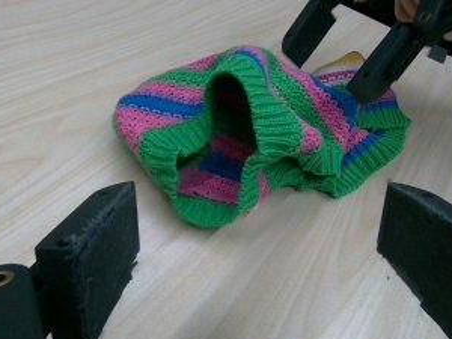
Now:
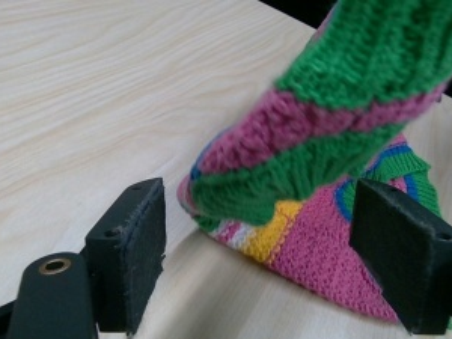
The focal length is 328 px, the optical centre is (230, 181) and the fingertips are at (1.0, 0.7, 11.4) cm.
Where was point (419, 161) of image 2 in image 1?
[400, 118]
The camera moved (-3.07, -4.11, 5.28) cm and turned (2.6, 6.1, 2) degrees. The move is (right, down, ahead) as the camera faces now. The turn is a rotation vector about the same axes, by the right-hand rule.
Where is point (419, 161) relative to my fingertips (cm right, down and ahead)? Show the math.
Same point in image 1: (400, 118)
Lens distortion: small
With the camera's turn undone = (400, 118) rotated by (-2.6, -6.1, -2) degrees = (355, 131)
Parallax in x = 355 - 419 = -64 px
Pixels from centre = 355 - 230 = 125 px
Depth = (focal length × move right - pixels from centre × move ahead) / parallax = (328 × (-3.07) - 125 × 5.28) / (-64) = (-1006.96 - 660) / (-64) = -1666.96 / (-64) = 26.0 cm
Right of the camera = (x - centre x) × depth / focal length = (419 - 230) × 26.0 / 328 = 15.0 cm
Down from the camera = (y - centre y) × depth / focal length = (161 - 181) × 26.0 / 328 = -1.6 cm
Offset = (right, down, depth) - fingertips = (15.0, -1.6, 26.0) - (1.0, 0.7, 11.4) = (14.0, -2.3, 14.6) cm
Between the fingers? no
